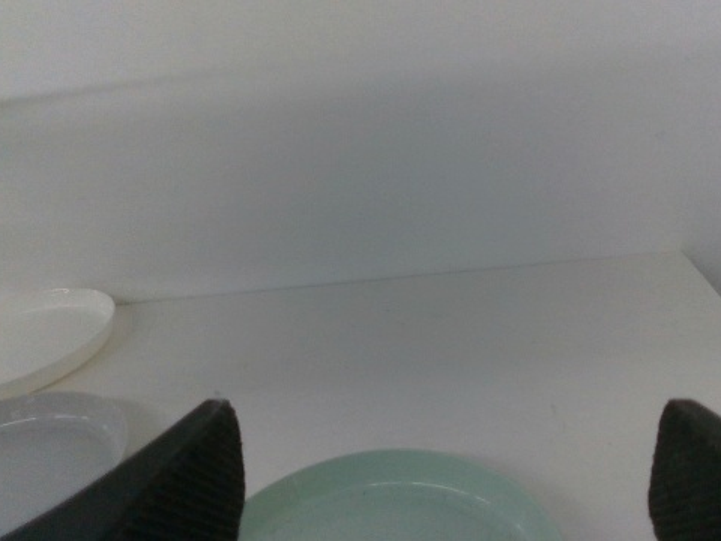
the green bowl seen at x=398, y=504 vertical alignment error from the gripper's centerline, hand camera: Down 17.7 cm
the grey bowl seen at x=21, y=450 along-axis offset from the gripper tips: 29.2 cm
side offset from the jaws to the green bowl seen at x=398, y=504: Left 1.2 cm
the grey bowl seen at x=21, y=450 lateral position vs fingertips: Left 27.3 cm
